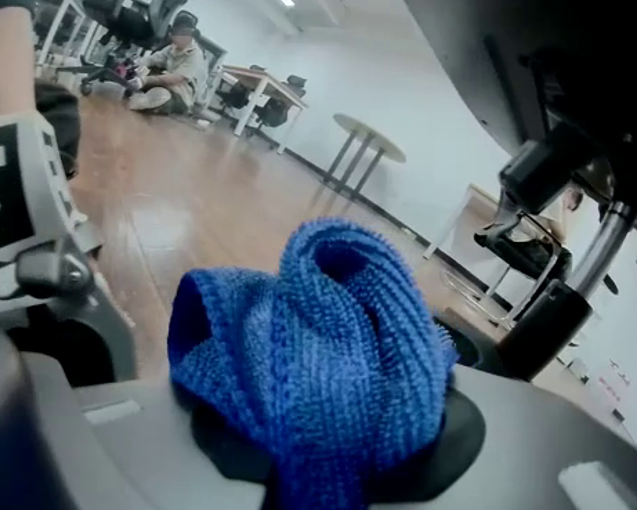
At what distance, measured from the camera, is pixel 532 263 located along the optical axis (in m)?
0.865

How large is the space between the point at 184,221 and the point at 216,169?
0.503 meters

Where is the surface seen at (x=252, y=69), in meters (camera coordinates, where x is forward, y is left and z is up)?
(1.964, 0.871, 2.226)

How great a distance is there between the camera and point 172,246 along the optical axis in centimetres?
31.3

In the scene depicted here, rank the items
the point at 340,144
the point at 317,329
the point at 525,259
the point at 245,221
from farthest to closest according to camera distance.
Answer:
1. the point at 340,144
2. the point at 525,259
3. the point at 245,221
4. the point at 317,329

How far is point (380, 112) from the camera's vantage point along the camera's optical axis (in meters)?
2.383

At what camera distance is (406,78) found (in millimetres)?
2137

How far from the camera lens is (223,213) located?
507 millimetres

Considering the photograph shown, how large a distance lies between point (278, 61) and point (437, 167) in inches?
130.52

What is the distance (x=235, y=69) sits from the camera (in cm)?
212.2

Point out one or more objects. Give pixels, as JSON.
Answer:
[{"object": "cloth", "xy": [318, 353]}]

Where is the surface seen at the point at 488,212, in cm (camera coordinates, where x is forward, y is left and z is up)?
(157.0, -160.2, 39.2)

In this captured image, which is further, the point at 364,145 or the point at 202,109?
the point at 364,145

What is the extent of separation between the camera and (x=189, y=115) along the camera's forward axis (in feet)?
5.035

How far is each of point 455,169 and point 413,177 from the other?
0.542m

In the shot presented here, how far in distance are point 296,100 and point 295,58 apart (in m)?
1.315

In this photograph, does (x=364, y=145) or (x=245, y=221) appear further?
(x=364, y=145)

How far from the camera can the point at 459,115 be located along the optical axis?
196.3 cm
